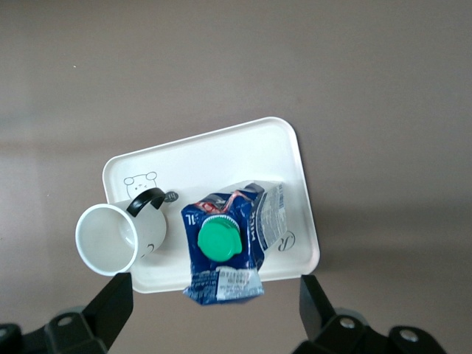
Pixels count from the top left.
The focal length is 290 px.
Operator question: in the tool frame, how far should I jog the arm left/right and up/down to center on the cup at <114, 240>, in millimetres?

To line the gripper up with the cup at <114, 240> in its own frame, it should move 171 millimetres to the left and 63 millimetres down.

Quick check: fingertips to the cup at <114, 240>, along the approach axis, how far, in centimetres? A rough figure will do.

The axial distance from the jaws to the cup at <114, 240> is 26 centimetres.

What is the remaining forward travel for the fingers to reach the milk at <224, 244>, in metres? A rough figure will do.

Projected onto the approach axis, the distance from the fingertips to the milk at <224, 244> comes to 0.05 metres.

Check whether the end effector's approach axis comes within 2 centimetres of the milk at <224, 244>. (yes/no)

Yes

